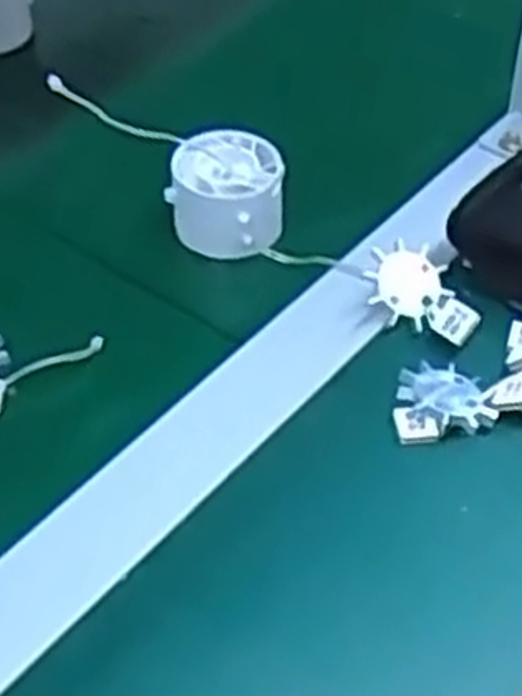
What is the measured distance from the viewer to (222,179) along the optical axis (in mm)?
528

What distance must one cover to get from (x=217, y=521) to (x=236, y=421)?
4.8cm

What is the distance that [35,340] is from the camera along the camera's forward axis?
49.8 centimetres

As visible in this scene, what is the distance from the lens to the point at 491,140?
23.14 inches

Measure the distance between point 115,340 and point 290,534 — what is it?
0.125 m

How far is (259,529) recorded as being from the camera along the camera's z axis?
1.424 feet

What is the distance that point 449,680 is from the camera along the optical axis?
1.310 feet

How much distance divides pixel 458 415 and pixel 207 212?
0.153m

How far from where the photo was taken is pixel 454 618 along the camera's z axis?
1.360ft

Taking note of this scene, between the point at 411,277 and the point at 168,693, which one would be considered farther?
the point at 411,277

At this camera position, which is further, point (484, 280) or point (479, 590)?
point (484, 280)

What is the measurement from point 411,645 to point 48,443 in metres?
0.169

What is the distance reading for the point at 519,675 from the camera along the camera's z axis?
0.398m

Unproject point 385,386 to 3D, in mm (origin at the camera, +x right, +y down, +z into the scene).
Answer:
(50, 16, 467)

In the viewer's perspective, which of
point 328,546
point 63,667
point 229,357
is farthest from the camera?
point 229,357

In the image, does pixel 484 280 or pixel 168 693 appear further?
pixel 484 280

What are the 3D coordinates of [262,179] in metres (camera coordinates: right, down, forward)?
(0.001, -0.075, 0.530)

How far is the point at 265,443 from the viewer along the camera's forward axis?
1.494ft

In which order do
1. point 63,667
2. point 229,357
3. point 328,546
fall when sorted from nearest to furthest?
point 63,667 → point 328,546 → point 229,357

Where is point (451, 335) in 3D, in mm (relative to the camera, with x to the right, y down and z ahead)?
(80, -5, 487)

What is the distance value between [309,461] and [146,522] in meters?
0.068

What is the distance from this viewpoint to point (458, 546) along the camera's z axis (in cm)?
43.3

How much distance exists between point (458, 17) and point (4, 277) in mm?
609
